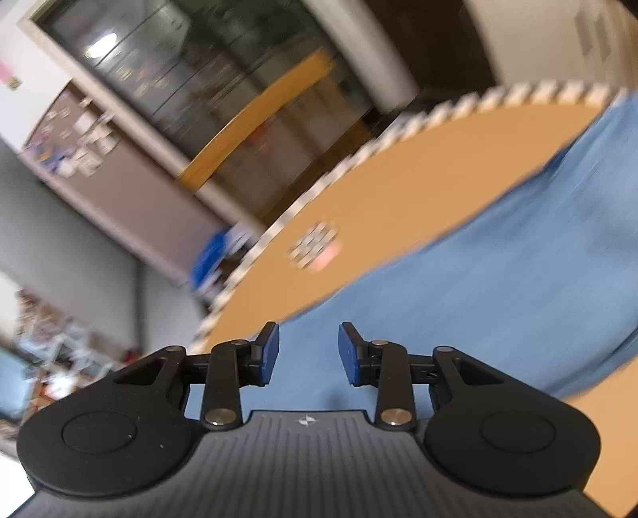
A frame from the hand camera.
Find the distance between the point at (386, 273) and the camera. Answer in centimetres.
=> Approx. 26 centimetres.
Please give distance of the point at (454, 300) from the point at (336, 44). Answer in centimetres.
=> Approx. 210 centimetres.
Please tell me whether the point at (336, 44) or the point at (454, 300) is farther from the camera.
=> The point at (336, 44).
How far does the camera sit from the point at (499, 273)? Answer in centimetres.
=> Approx. 19 centimetres.
